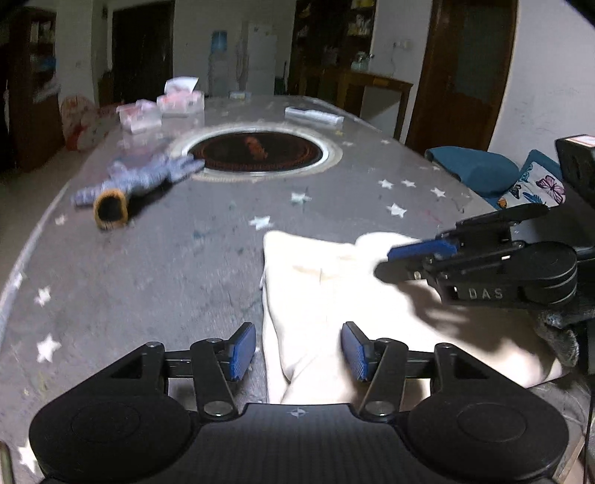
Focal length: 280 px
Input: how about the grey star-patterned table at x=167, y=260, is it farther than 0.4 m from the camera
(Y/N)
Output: N
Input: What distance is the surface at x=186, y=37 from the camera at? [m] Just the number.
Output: 3.066
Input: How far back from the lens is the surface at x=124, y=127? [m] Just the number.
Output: 0.539
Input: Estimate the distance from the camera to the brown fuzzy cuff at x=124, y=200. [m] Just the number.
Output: 0.229
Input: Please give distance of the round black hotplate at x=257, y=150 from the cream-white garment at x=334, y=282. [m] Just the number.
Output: 0.332
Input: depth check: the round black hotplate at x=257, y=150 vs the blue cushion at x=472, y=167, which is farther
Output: blue cushion
